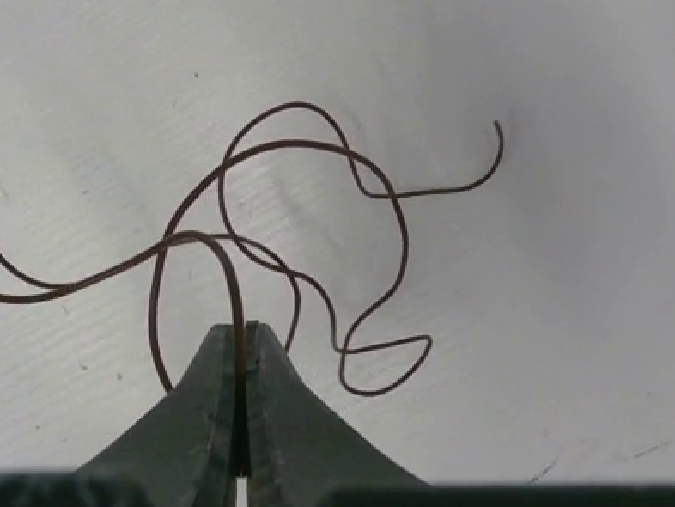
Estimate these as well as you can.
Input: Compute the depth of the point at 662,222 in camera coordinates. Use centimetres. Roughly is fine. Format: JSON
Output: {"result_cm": 31}
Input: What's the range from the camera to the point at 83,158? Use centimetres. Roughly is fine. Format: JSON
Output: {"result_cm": 31}
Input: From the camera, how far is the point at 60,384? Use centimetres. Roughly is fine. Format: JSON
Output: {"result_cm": 32}
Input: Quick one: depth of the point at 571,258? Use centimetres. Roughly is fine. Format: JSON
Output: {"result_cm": 31}
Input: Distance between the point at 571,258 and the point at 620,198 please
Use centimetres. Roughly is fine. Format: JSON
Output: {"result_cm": 3}
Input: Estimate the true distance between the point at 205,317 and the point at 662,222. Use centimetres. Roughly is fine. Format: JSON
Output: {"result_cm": 19}
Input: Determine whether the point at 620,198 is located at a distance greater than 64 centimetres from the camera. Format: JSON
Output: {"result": false}
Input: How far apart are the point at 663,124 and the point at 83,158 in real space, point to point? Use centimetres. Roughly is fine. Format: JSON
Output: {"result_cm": 24}
